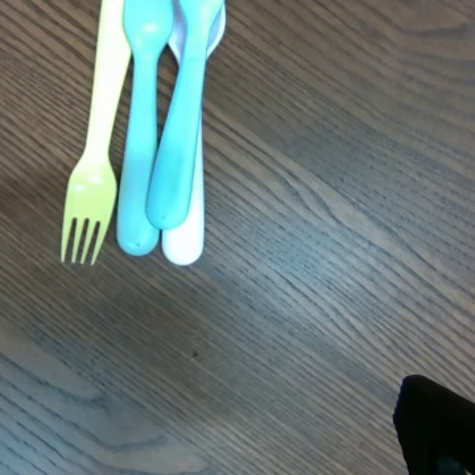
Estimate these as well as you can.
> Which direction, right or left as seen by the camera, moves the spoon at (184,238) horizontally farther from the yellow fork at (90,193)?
right
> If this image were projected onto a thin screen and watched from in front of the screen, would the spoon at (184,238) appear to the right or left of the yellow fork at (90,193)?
right
